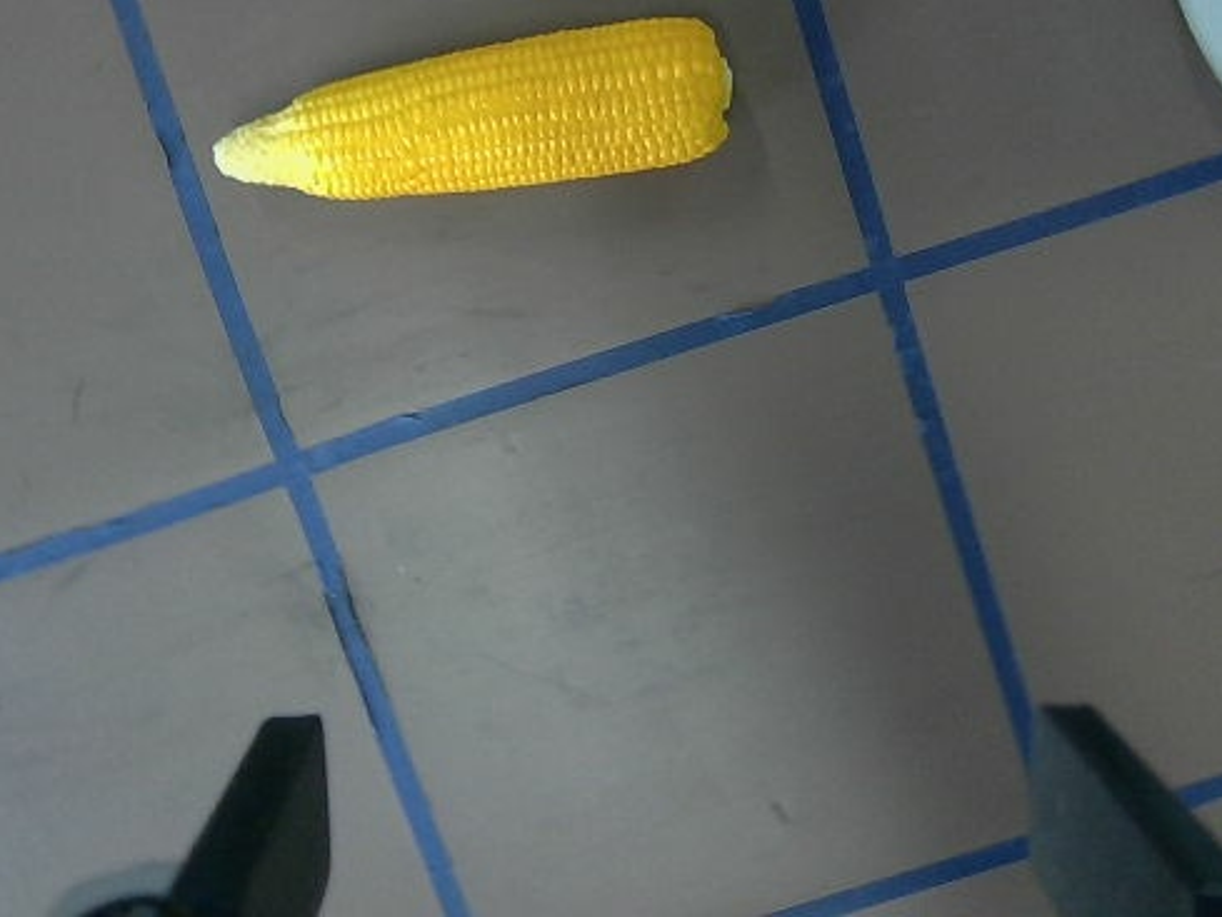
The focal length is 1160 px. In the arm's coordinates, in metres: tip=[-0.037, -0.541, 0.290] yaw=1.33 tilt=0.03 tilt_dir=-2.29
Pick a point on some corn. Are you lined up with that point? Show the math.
Corn: pixel (630, 93)
Spot straight below the gripper: (628, 402)
Offset right in the image ~ 0.000 m
Offset up in the image ~ 0.111 m
Image right, in the arm's axes = (cos(yaw), sin(yaw)) = (cos(1.33), sin(1.33)) = (0.238, 0.971)
Image up, in the arm's axes = (-sin(yaw), cos(yaw)) = (-0.971, 0.238)
Move = offset right * image right + offset up * image up = 0.000 * (0.238, 0.971) + 0.111 * (-0.971, 0.238) = (-0.108, 0.026) m
Target = tip + move = (-0.037, -0.541) + (-0.108, 0.026) = (-0.145, -0.515) m
Distance to move = sqrt((-0.108)**2 + 0.026**2) = 0.111 m
Lined up (within 0.02 m)? 0.111 >= 0.02, so no
